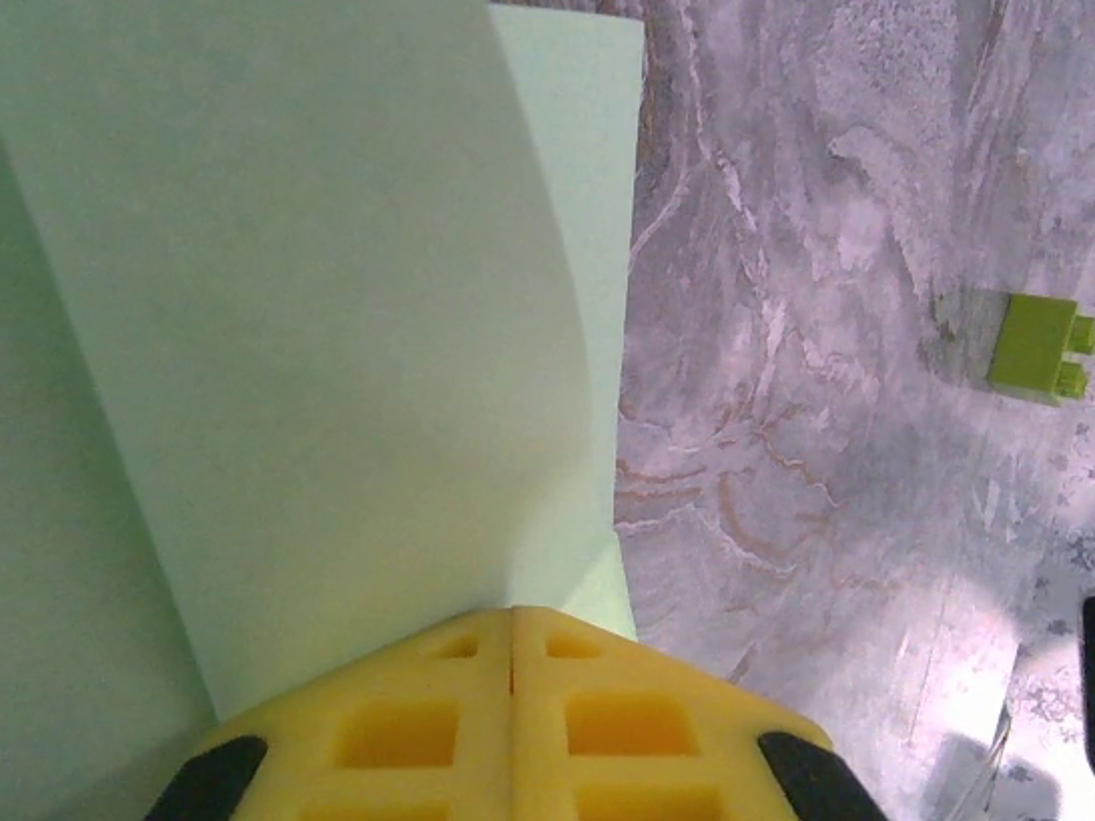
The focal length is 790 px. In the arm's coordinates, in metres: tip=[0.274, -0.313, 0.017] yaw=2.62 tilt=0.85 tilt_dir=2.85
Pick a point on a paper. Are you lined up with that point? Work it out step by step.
Paper: pixel (265, 276)
Where the gripper would land if lowered vertically: (488, 644)
Gap right in the image ≈ -0.028 m
Gap up in the image ≈ 0.049 m
Image right, in the arm's axes = (cos(yaw), sin(yaw)) = (cos(2.62), sin(2.62)) = (-0.867, 0.498)
Image up, in the arm's axes = (-sin(yaw), cos(yaw)) = (-0.498, -0.867)
Move = gap right × image right + gap up × image up = -0.028 × (-0.867, 0.498) + 0.049 × (-0.498, -0.867) = (0.000, -0.056) m
Goal = tip + move = (0.274, -0.313) + (0.000, -0.056) = (0.274, -0.369) m
Distance to move = √(0.000² + (-0.056)²) = 0.056 m
Lined up (within 0.02 m)? 0.056 ≥ 0.02, so no
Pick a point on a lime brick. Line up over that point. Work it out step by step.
Lime brick: pixel (1039, 346)
Where the gripper would land if lowered vertically: (488, 644)
Gap right in the image ≈ 0.248 m
Gap up in the image ≈ -0.010 m, ignoring height (the point only appears above the landing spot because of the viewpoint)
Image right, in the arm's axes = (cos(yaw), sin(yaw)) = (cos(2.62), sin(2.62)) = (-0.867, 0.498)
Image up, in the arm's axes = (-sin(yaw), cos(yaw)) = (-0.498, -0.867)
Move = gap right × image right + gap up × image up = 0.248 × (-0.867, 0.498) + (-0.010) × (-0.498, -0.867) = (-0.210, 0.132) m
Goal = tip + move = (0.274, -0.313) + (-0.210, 0.132) = (0.064, -0.181) m
Distance to move = √((-0.210)² + 0.132²) = 0.248 m
Lined up before the move (within 0.02 m)? 0.248 ≥ 0.02, so no
